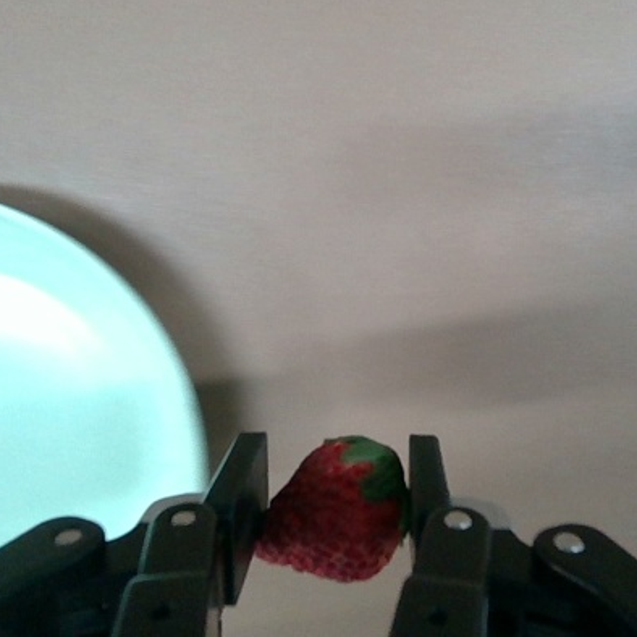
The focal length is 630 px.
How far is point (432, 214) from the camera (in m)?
0.243
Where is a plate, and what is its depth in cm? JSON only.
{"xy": [23, 393], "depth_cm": 24.0}
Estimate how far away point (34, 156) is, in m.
0.236
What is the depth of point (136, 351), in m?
0.233
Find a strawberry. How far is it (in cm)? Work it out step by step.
Location: (335, 519)
Opposite edges: (320, 576), (360, 436)
Span in pixels = √((360 - 320)² + (576 - 436)²) = 146 px
Actual span ≈ 3.2 cm
Depth = focal length · actual span / span in pixels = 630 · 3.2 / 146 = 13.8 cm
